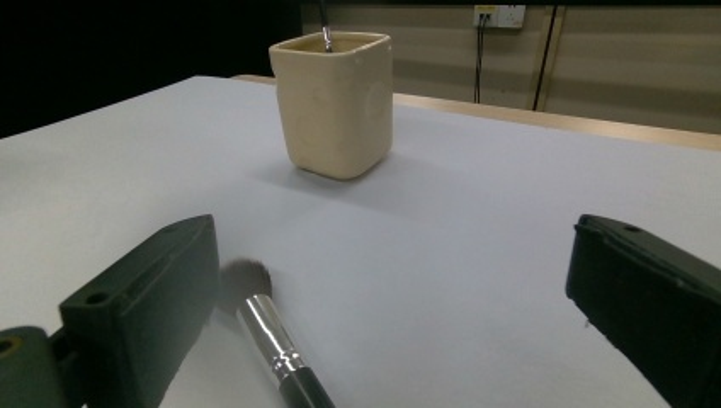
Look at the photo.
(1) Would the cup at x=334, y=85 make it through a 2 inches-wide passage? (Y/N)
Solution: N
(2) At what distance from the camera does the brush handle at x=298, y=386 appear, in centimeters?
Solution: 15.6 centimeters
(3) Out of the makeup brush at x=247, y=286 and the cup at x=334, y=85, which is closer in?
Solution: The makeup brush
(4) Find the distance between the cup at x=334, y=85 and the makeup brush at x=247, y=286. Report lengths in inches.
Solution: 6.1 inches
